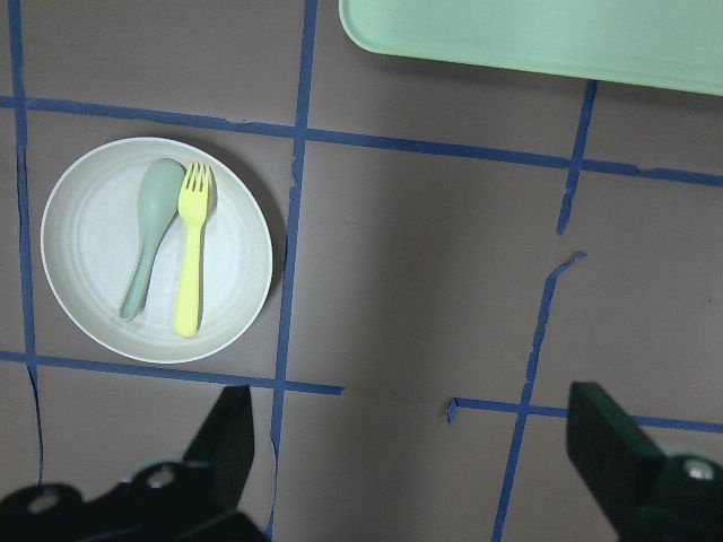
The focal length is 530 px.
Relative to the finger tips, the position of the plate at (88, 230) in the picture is higher.
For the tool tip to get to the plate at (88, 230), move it 26.9 cm left, 0.8 cm up and 31.1 cm forward.
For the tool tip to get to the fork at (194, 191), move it 16.5 cm left, 4.4 cm up and 29.3 cm forward.
